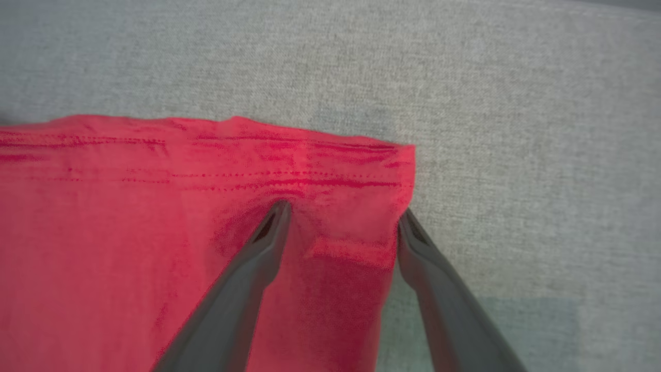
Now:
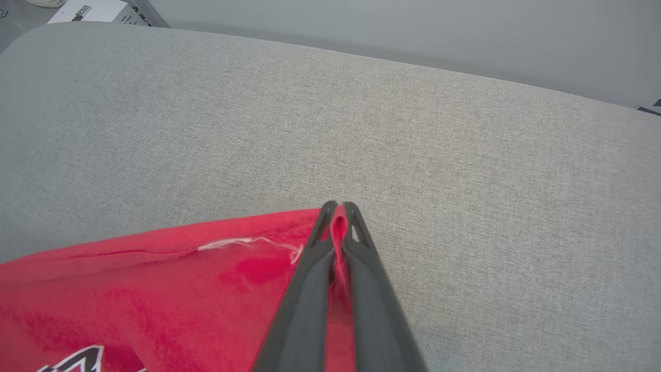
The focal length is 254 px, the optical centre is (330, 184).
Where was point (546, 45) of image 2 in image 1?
out of view
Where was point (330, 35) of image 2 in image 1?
out of view
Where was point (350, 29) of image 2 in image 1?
out of view
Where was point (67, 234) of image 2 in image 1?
out of view
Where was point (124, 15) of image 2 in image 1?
out of view
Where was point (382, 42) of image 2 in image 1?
out of view
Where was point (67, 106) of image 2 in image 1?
out of view
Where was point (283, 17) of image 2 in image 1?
out of view
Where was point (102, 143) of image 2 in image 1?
out of view
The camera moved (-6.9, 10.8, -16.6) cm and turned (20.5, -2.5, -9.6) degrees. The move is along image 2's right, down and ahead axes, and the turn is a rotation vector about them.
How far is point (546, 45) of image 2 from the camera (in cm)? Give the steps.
In image 1: out of view, so can't triangulate
Depth ≈ 37.9 cm
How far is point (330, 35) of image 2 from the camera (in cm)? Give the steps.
In image 1: out of view, so can't triangulate
Depth ≈ 50.7 cm
